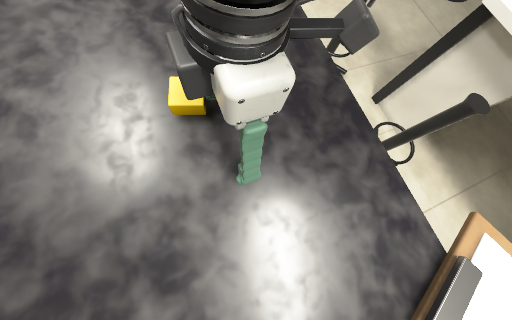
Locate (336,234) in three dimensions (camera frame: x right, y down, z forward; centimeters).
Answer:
(11.5, 10.7, 26.7)

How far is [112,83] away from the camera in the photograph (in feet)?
0.94

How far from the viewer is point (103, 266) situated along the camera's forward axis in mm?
219

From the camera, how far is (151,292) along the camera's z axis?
0.716ft

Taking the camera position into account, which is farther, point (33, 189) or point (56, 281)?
point (33, 189)

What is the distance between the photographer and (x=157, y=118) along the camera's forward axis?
281 mm

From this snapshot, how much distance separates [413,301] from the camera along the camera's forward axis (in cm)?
25.4

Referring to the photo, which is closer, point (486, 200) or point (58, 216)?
point (58, 216)

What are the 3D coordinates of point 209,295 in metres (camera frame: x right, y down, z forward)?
(-0.056, 0.164, 0.225)

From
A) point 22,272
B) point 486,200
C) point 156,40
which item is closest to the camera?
point 22,272

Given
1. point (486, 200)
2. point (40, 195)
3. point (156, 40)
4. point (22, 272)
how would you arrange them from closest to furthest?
point (22, 272) → point (40, 195) → point (156, 40) → point (486, 200)

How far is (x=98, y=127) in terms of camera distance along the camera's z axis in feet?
0.87

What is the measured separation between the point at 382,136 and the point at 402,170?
27.9cm

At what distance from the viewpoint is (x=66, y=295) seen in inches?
8.16

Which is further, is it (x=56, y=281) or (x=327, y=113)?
(x=327, y=113)

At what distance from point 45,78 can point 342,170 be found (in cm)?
47.1

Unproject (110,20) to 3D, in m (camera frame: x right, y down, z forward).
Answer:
(-0.251, -0.241, 0.321)

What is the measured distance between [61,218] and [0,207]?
0.228 ft

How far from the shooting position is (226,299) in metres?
0.23

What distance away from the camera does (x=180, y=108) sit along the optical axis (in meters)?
0.27

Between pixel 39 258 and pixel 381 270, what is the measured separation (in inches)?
16.89

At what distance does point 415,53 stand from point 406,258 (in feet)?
7.29

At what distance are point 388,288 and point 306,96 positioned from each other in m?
0.31
